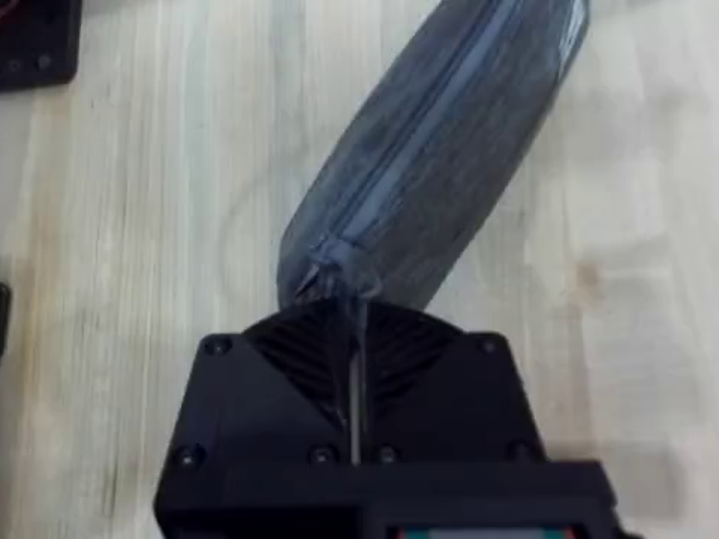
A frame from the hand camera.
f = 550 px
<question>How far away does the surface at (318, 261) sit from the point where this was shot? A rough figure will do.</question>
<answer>21cm</answer>
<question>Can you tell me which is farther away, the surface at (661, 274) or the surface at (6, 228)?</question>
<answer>the surface at (6, 228)</answer>
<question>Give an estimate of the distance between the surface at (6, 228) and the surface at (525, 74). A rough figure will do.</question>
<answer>31cm</answer>
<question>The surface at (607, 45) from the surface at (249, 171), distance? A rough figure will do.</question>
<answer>21cm</answer>
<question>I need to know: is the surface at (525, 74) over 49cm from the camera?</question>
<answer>nope</answer>
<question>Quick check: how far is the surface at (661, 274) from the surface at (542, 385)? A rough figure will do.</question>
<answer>8cm</answer>
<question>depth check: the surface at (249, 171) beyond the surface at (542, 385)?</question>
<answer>yep</answer>
